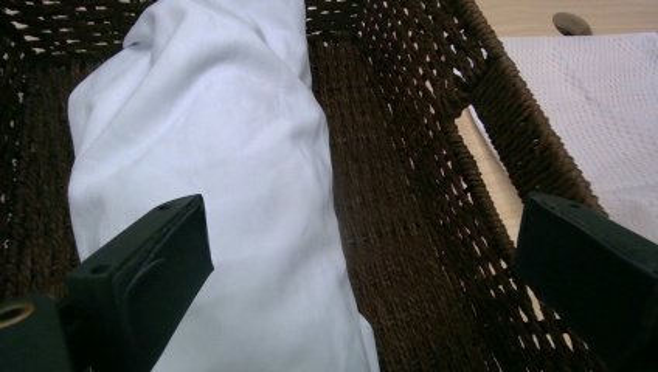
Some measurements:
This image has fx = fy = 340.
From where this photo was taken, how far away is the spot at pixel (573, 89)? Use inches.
13.3 in
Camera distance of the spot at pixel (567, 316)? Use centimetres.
7.7 cm
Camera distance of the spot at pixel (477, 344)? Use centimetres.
20.3 cm
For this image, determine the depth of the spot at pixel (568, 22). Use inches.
15.3 in
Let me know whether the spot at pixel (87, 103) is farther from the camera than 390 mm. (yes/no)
no
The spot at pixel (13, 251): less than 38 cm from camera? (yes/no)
yes
